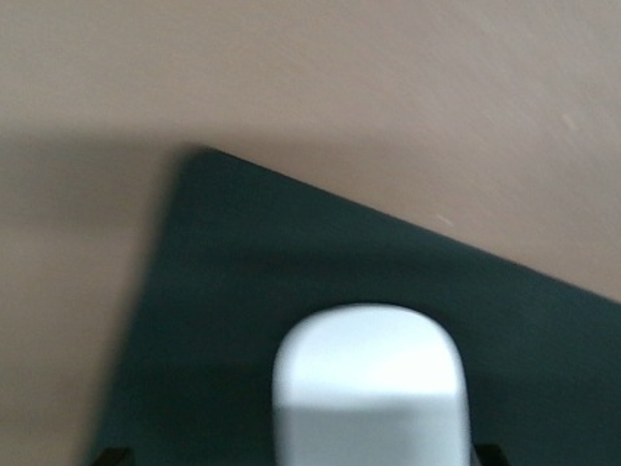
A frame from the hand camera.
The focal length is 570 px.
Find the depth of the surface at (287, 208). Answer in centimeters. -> The distance between the lens and the surface at (287, 208) is 18.5 cm.
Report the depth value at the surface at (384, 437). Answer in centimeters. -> The camera sees the surface at (384, 437) at a depth of 17.9 cm.
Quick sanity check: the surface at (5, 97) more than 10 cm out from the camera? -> yes
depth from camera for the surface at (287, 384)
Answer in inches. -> From the lens, the surface at (287, 384) is about 7.1 in away.
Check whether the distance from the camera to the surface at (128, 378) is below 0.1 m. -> no
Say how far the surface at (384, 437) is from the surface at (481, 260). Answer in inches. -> The Euclidean distance from the surface at (384, 437) to the surface at (481, 260) measures 2.6 in.
